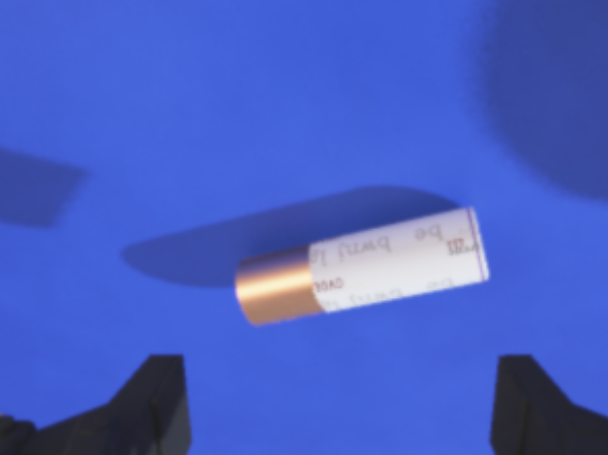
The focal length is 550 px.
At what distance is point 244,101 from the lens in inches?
5.69

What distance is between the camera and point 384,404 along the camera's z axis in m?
0.218

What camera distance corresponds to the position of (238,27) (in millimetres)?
134

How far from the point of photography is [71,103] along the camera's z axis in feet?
0.491

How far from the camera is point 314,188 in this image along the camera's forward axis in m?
0.158

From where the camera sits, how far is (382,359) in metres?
0.201

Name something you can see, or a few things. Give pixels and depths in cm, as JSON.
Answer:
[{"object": "battery", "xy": [363, 268], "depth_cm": 15.0}]

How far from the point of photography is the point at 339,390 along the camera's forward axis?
214 millimetres
